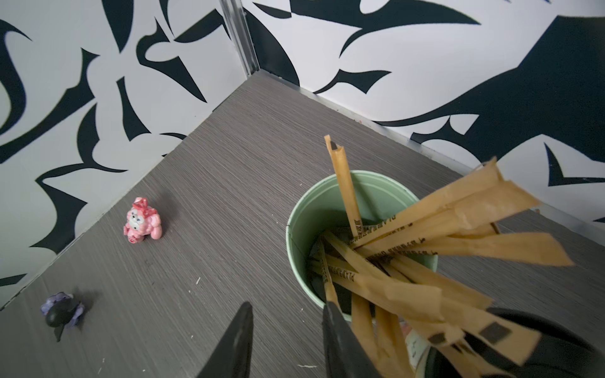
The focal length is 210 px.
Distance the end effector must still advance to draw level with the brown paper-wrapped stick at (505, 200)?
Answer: 2.4 cm
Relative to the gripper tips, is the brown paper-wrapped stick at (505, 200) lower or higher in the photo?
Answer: higher
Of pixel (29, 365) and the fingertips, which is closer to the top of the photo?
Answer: the fingertips
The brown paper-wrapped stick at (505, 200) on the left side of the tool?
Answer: no
